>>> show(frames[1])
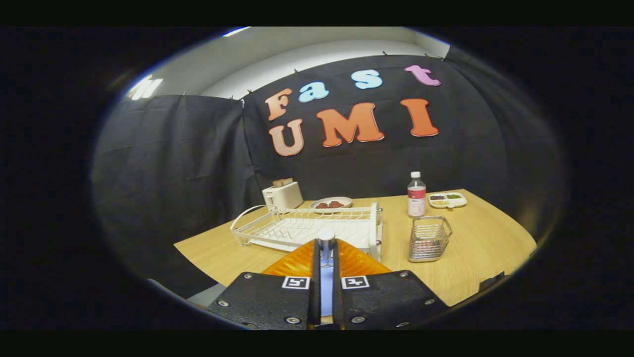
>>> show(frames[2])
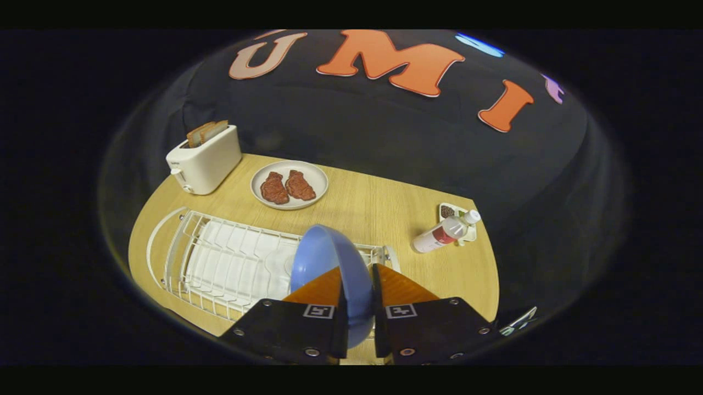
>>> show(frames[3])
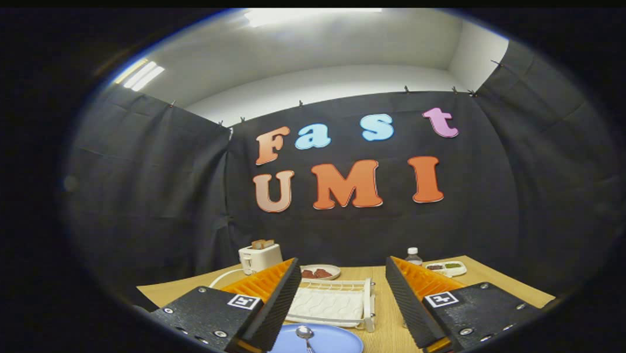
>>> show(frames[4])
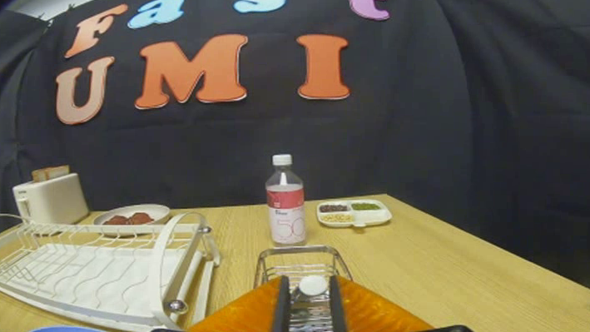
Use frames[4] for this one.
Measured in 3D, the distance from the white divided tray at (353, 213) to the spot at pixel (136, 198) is 592mm.
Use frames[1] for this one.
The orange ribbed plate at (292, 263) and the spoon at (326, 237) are 39mm apart.
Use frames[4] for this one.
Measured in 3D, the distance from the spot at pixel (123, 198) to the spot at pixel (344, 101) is 706mm.
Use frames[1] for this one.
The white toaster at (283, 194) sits 734mm from the camera.
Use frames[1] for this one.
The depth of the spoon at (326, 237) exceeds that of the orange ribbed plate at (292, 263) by 29mm.
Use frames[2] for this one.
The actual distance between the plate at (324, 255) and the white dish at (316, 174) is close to 305mm.
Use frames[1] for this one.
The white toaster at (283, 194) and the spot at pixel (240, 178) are 628mm apart.
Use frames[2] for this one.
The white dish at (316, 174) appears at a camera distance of 465mm.
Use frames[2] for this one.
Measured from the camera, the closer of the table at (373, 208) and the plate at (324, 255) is the plate.
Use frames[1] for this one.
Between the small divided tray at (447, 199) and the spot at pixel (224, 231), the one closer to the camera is the small divided tray at (447, 199).
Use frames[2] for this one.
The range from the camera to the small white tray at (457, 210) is 517mm.
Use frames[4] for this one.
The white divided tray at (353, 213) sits 559mm from the camera.
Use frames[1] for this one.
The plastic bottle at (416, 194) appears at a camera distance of 441mm.
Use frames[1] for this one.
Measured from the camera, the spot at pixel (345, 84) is 829mm away.
